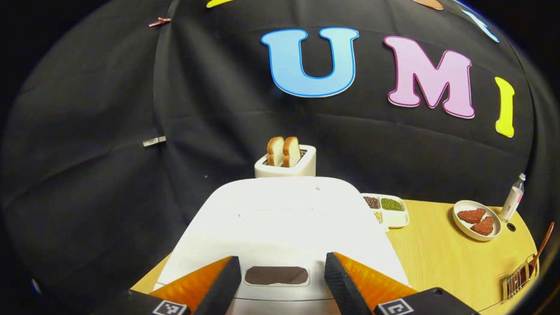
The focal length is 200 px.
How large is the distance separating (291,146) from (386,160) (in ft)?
1.177

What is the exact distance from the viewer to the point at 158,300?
0.056m

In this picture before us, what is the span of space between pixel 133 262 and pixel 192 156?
63.5 centimetres

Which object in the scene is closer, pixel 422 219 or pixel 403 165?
pixel 422 219

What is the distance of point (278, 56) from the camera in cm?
58.3

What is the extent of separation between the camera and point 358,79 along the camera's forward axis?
1.790 ft

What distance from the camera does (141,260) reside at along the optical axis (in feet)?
1.907

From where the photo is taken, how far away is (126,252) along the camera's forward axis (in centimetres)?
52.4

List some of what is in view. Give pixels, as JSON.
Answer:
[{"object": "cooker", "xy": [278, 232]}]

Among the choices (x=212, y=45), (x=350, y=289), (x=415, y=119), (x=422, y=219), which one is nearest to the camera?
(x=350, y=289)

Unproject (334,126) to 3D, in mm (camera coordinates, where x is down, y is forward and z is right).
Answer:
(-120, 610, 180)

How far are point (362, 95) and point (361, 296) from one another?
624 millimetres

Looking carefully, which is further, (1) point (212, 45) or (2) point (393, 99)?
(1) point (212, 45)

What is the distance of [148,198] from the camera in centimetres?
66.4

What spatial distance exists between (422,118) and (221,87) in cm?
71.7

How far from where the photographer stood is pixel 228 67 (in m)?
0.627

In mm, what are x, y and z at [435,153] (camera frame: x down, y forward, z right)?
(-38, 505, 538)

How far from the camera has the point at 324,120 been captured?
613 mm
